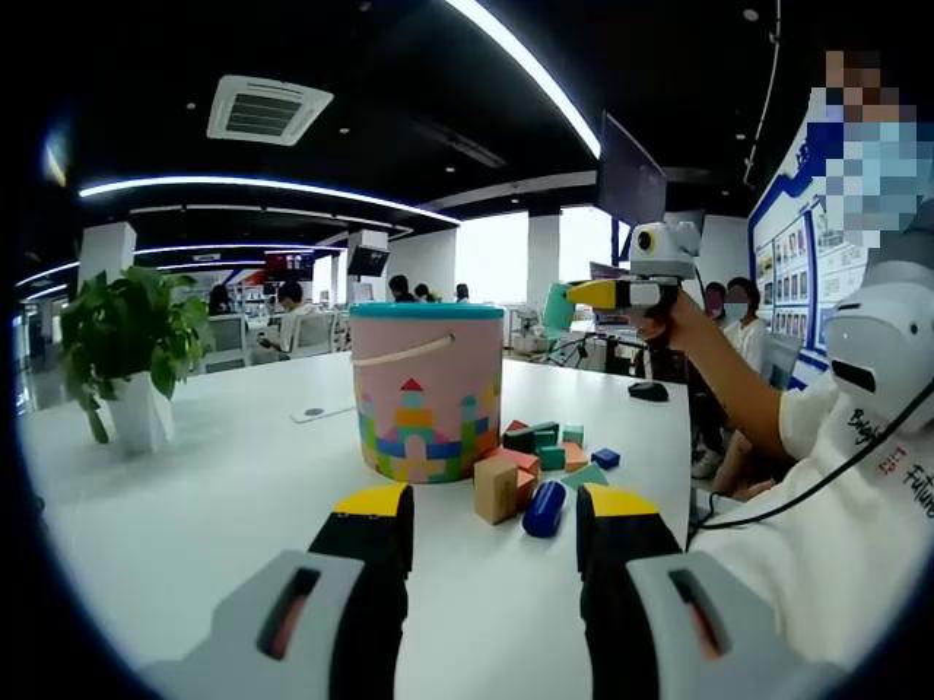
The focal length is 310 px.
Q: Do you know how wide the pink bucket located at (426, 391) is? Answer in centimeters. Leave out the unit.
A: 17.4
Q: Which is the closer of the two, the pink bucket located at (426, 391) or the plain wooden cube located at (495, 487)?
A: plain wooden cube
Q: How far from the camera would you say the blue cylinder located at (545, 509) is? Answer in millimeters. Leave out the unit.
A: 248
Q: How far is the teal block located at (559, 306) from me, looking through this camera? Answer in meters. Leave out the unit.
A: 0.288
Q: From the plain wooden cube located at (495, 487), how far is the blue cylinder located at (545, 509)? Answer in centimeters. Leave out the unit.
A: 5.0
